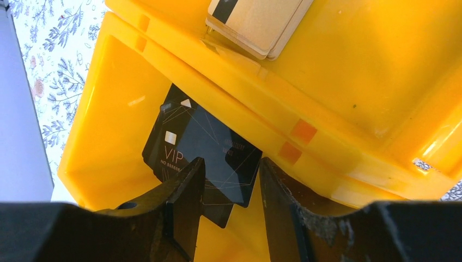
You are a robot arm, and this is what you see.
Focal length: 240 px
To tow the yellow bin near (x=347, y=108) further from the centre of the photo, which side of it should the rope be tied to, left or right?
Right.
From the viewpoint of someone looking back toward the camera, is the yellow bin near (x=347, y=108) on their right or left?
Left.
